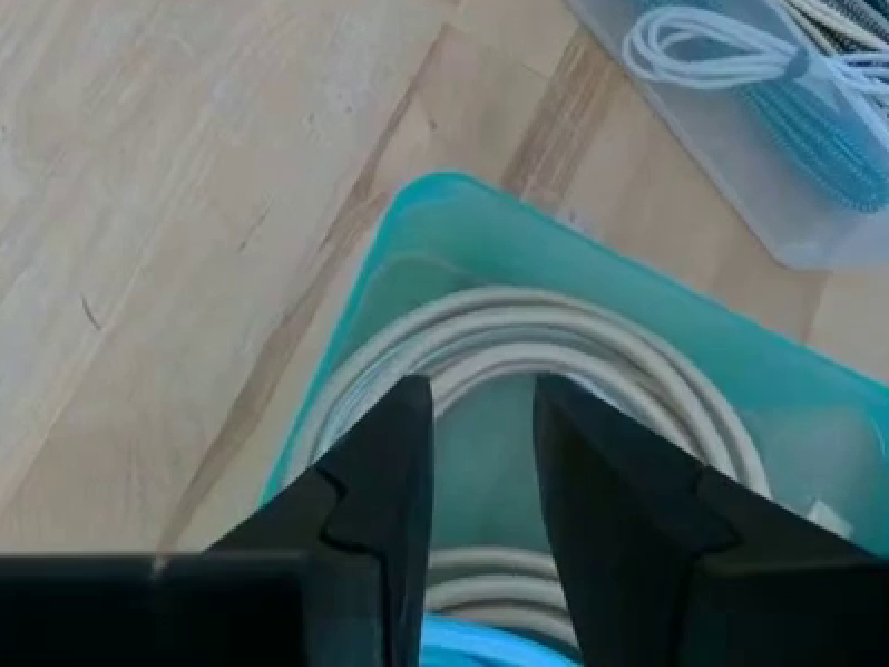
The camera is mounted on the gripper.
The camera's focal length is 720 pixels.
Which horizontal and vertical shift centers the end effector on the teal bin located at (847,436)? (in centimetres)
15.3 cm right; 9.4 cm down

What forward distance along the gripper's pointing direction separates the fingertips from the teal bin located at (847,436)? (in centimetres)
roughly 13.6 cm

